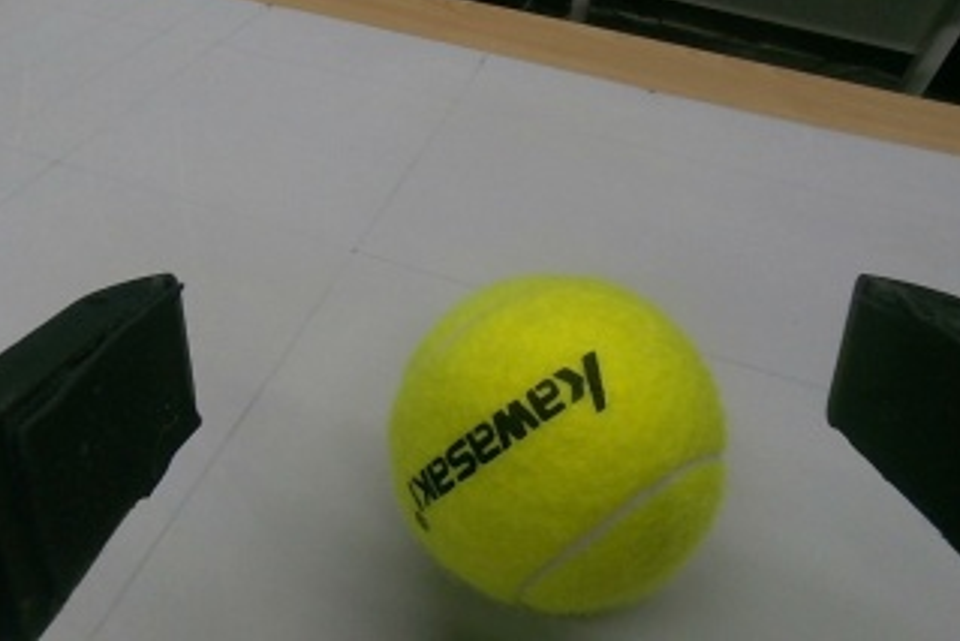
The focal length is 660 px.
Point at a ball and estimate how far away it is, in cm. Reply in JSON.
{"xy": [558, 440], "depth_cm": 10.5}
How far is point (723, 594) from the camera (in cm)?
14.9
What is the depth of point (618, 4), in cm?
141.2
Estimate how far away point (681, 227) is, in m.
0.238
